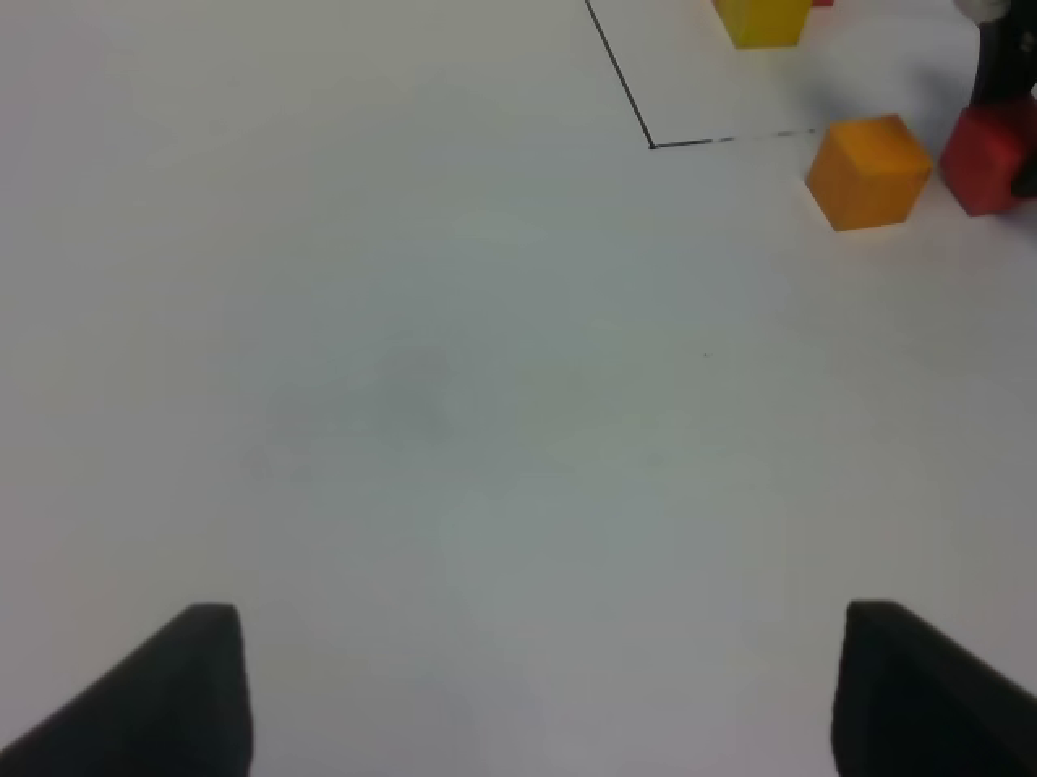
1. Would the NumPy slice img[:, :img.shape[1] // 2] include the red cube at 984,157?
no
2. If the right half of the photo were blacked out, could you still see the orange cube at 870,170?
no
